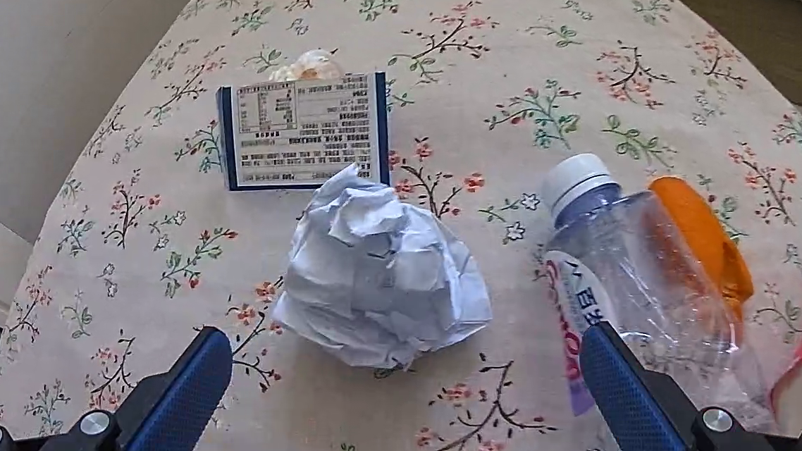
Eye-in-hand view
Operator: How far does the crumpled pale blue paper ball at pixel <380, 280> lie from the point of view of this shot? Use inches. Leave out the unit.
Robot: 5.6
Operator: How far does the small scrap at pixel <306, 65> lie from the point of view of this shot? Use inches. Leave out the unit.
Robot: 9.0
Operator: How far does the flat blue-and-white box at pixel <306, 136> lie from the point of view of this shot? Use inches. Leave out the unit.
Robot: 8.2
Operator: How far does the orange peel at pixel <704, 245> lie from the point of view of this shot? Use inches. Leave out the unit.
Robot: 6.3
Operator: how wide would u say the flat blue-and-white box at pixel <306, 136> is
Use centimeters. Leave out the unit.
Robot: 5.6
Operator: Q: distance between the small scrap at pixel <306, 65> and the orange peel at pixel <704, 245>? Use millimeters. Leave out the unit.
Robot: 222
